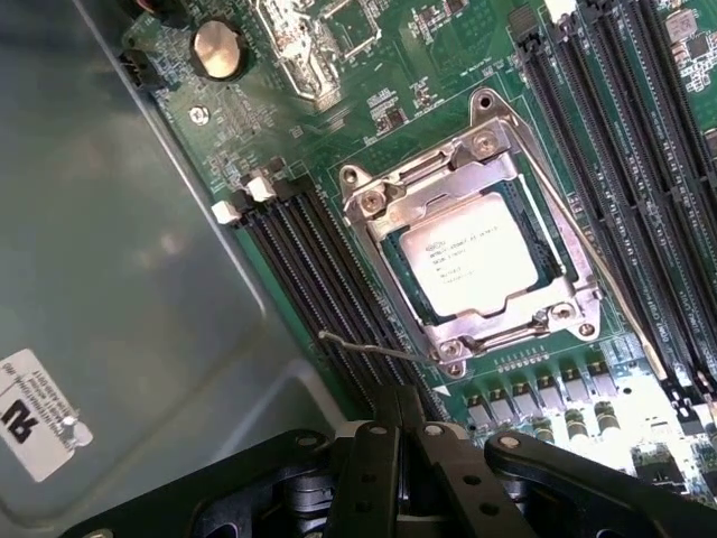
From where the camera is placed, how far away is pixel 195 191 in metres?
0.191

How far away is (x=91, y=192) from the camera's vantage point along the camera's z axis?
0.148 m

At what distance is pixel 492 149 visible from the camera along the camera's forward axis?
0.149 m

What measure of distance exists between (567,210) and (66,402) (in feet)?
0.545

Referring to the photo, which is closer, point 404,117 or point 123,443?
point 123,443

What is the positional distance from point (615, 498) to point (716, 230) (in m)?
0.110

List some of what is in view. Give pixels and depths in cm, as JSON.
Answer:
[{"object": "grey case wall", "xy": [101, 280], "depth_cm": 13.9}, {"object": "silver cpu cover", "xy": [429, 193], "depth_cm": 16.0}]

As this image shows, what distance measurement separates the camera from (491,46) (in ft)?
0.474

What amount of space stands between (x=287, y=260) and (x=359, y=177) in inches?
1.97

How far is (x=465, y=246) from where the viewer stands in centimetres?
16.3

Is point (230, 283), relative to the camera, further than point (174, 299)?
Yes

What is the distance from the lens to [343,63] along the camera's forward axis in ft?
0.524

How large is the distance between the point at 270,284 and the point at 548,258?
0.118m

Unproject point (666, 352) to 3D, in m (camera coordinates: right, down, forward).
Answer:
(0.114, 0.029, 0.161)

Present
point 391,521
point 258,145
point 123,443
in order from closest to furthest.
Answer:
point 391,521 < point 123,443 < point 258,145

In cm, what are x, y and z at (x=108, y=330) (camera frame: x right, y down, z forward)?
(-7.7, 1.7, 13.5)

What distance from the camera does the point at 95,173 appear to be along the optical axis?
0.153 meters

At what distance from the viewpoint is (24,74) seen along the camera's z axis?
0.143 metres
